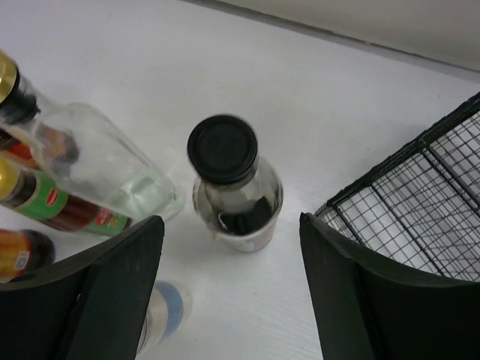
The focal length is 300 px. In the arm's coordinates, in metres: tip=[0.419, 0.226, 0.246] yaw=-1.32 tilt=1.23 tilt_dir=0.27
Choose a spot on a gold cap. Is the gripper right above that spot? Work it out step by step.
Gold cap: pixel (7, 65)
Going straight down, the gripper lands at: (239, 240)
Error right in the picture: about -0.095 m
Error up in the picture: about 0.061 m
Picture right, in the arm's axes = (cos(yaw), sin(yaw)) = (cos(-1.32), sin(-1.32)) = (0.248, -0.969)
Picture up, in the arm's axes = (-sin(yaw), cos(yaw)) = (0.969, 0.248)
Move = error right * picture right + error up * picture up = -0.095 * (0.248, -0.969) + 0.061 * (0.969, 0.248) = (0.036, 0.107) m
Target = tip + move = (0.419, 0.226) + (0.036, 0.107) = (0.455, 0.333) m
Length of the move = sqrt(0.036^2 + 0.107^2) = 0.113 m
Lined up (within 0.02 m)? 0.113 >= 0.02, so no
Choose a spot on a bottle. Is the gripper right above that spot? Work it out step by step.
Bottle: pixel (88, 157)
Going straight down, the gripper lands at: (239, 240)
Error right in the picture: about -0.096 m
Error up in the picture: about 0.049 m
Picture right, in the arm's axes = (cos(yaw), sin(yaw)) = (cos(-1.32), sin(-1.32)) = (0.248, -0.969)
Picture up, in the arm's axes = (-sin(yaw), cos(yaw)) = (0.969, 0.248)
Move = error right * picture right + error up * picture up = -0.096 * (0.248, -0.969) + 0.049 * (0.969, 0.248) = (0.024, 0.105) m
Target = tip + move = (0.419, 0.226) + (0.024, 0.105) = (0.443, 0.331) m
Length of the move = sqrt(0.024^2 + 0.105^2) = 0.108 m
Lined up (within 0.02 m)? 0.108 >= 0.02, so no
